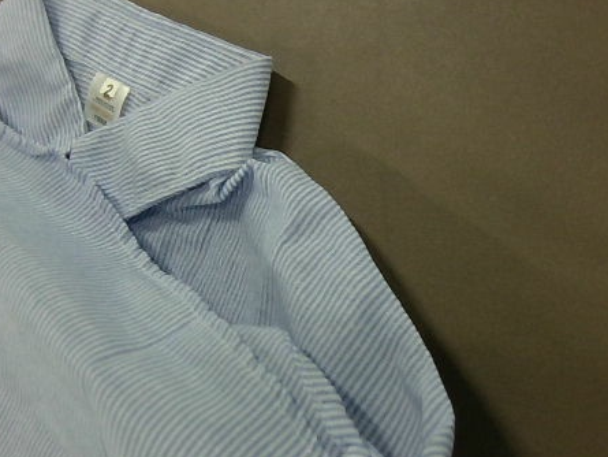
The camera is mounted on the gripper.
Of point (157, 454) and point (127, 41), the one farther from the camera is point (127, 41).
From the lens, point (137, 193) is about 263 mm away.
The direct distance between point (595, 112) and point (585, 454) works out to 112 mm.
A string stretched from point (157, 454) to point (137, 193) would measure 115 mm.
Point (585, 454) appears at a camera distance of 194 mm.
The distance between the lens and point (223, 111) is 250 mm.
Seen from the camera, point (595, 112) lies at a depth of 208 mm.
